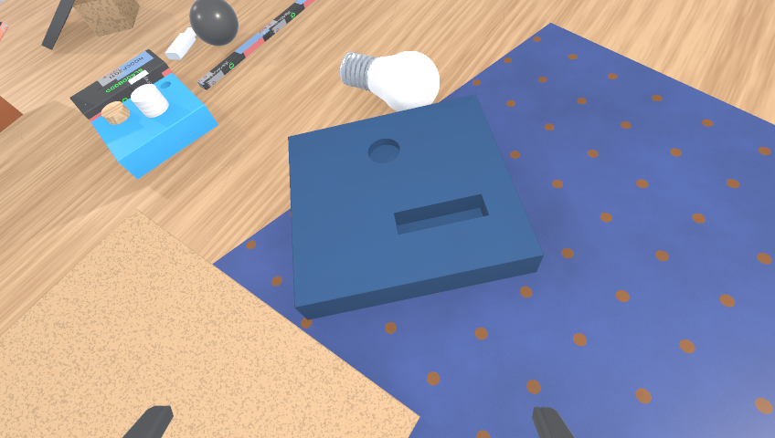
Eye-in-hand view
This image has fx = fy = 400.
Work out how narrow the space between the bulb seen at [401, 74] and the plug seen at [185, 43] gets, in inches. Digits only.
8
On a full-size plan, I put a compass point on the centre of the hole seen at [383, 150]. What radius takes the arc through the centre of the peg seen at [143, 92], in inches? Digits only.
8
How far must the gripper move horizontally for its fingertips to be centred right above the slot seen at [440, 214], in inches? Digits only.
5
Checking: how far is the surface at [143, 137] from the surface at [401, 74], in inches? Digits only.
8
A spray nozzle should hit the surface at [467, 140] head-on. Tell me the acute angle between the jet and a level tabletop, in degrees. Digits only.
90
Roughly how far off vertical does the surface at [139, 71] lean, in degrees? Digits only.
89
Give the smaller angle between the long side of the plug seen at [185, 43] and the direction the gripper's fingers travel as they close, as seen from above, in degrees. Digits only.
76
